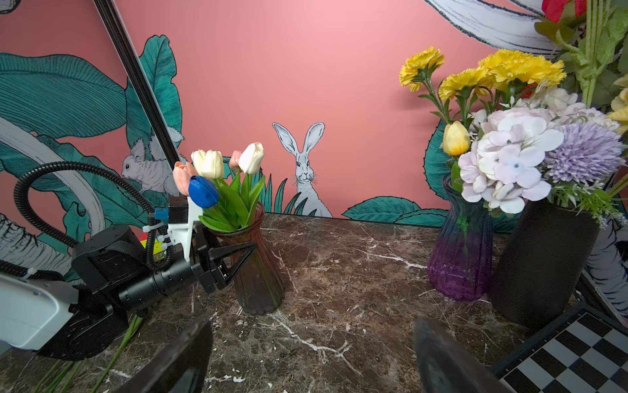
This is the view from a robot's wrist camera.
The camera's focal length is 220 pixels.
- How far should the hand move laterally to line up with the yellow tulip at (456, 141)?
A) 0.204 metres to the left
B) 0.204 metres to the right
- B) 0.204 metres to the right
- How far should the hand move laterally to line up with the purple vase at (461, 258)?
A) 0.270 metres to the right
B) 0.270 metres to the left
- A) 0.270 metres to the right
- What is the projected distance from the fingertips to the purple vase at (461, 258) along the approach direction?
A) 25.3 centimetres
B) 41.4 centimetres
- A) 25.3 centimetres
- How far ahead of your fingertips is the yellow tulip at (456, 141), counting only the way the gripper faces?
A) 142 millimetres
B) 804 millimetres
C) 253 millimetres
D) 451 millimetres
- C) 253 millimetres
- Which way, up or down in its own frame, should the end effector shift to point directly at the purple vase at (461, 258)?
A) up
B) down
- B) down
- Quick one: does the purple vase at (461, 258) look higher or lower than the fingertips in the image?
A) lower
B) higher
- B) higher
